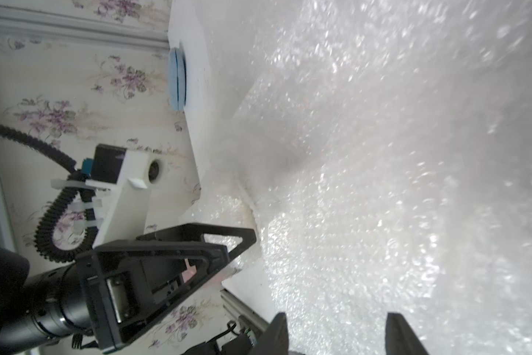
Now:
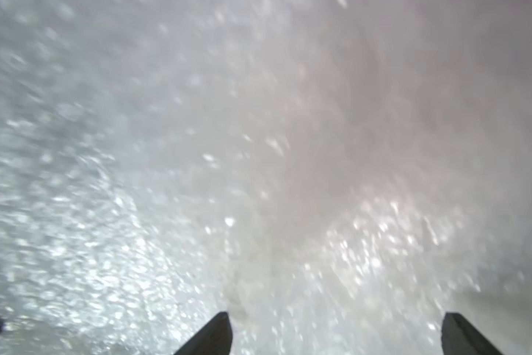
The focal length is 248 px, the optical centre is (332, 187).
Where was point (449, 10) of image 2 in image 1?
out of view
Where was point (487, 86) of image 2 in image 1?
out of view
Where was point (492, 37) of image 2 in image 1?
out of view
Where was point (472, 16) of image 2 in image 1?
out of view
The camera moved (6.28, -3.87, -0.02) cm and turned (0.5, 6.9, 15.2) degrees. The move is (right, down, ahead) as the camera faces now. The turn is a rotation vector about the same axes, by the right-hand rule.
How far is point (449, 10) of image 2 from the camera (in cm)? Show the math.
In image 1: out of view, so can't triangulate
Estimated depth: about 7.2 cm
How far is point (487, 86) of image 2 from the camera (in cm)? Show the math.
In image 1: out of view, so can't triangulate
Estimated depth: about 7.3 cm
